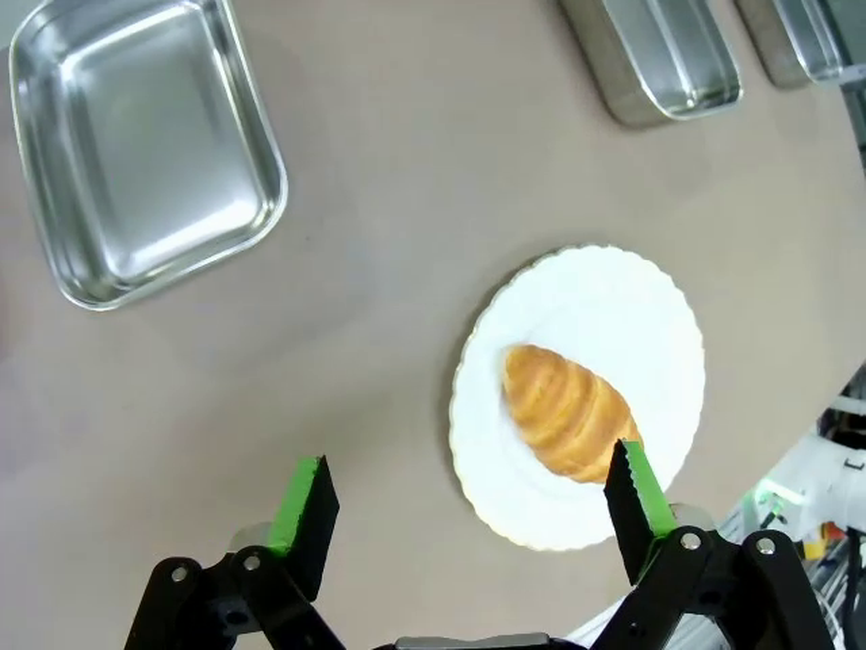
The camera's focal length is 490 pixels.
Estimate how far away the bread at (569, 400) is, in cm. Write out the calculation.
Actual size ≈ 6.4 cm
Edges: (528, 446), (594, 373)
Apparent size = √((594 - 528)² + (446 - 373)²) = 98 px
Depth = focal length · actual size / apparent size = 490 · 6.4 / 98 = 32.0 cm
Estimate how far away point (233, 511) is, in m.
0.272
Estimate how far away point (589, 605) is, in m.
0.369
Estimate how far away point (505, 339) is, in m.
0.306
